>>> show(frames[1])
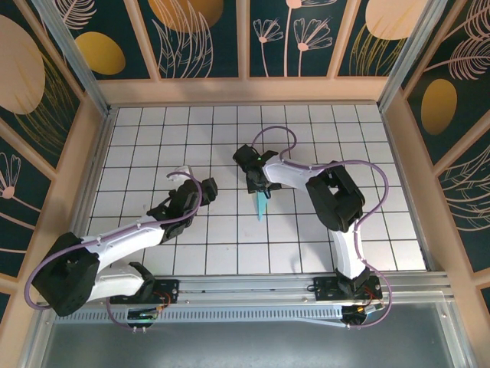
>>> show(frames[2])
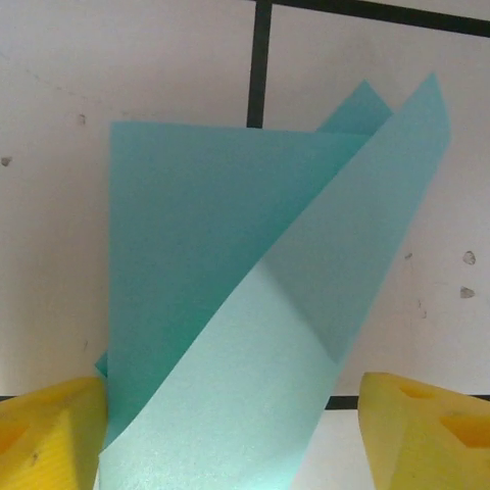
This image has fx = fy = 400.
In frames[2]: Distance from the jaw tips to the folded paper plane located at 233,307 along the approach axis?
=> The folded paper plane located at 233,307 is 0.4in ahead.
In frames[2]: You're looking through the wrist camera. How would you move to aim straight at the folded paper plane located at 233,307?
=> The offset is 0.0in to the right and 0.7in up.
